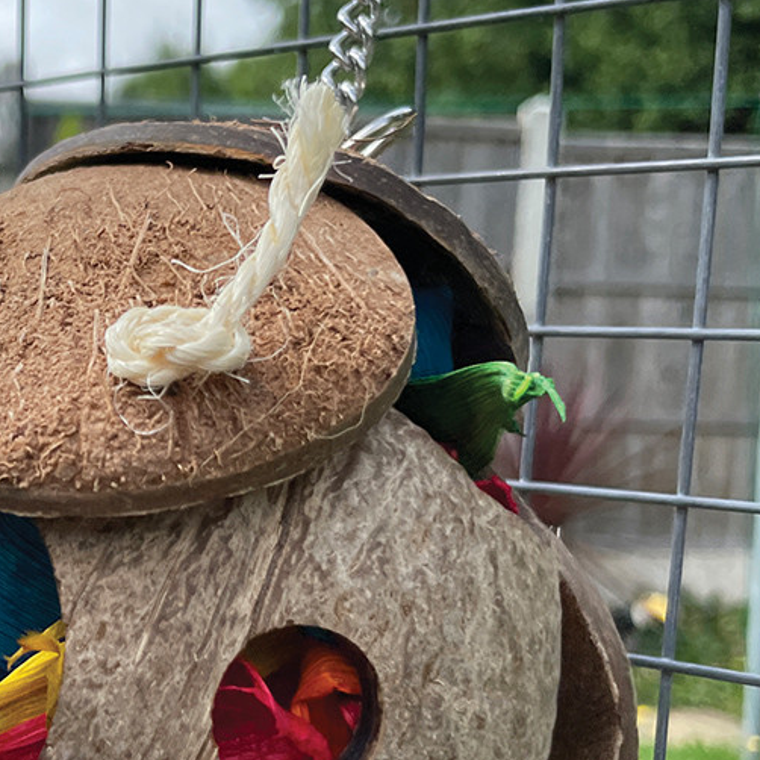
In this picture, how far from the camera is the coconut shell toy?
13.0 inches
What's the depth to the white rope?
12.4 inches
